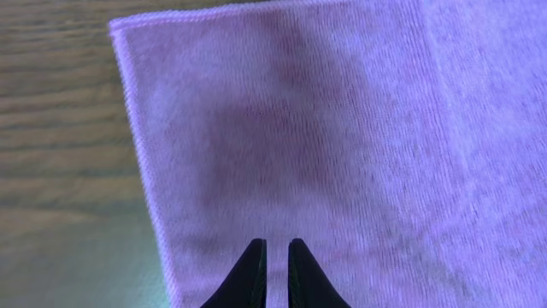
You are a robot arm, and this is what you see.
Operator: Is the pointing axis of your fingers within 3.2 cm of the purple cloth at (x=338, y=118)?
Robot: no
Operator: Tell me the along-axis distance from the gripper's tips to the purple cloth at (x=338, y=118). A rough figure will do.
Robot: approximately 8 cm
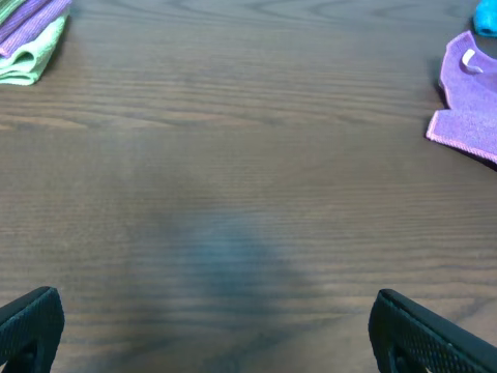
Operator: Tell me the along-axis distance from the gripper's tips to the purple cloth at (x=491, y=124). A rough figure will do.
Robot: approximately 26 cm
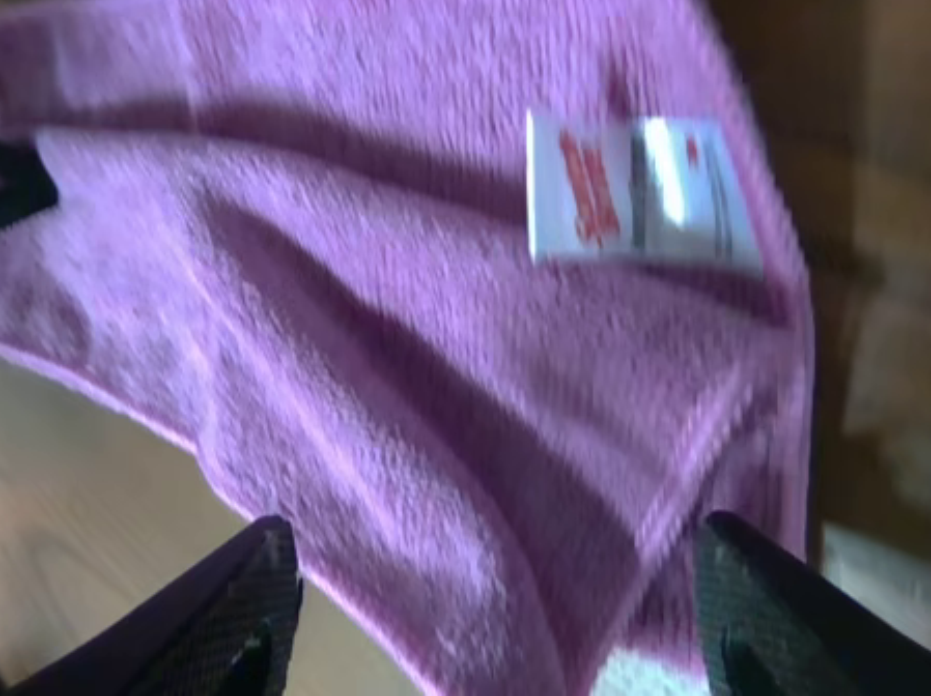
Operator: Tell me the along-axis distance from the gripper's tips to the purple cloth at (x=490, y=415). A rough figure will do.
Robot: approximately 3 cm
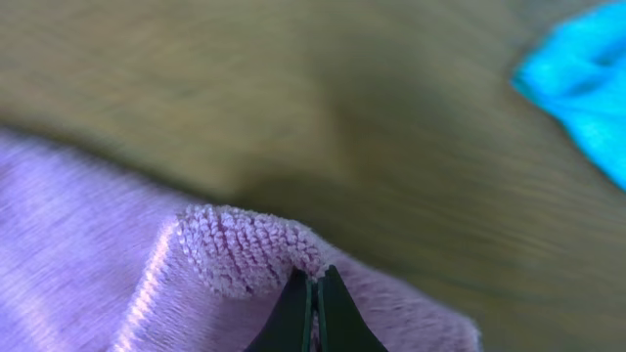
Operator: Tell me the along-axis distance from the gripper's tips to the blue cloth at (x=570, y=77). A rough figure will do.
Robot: approximately 16 cm
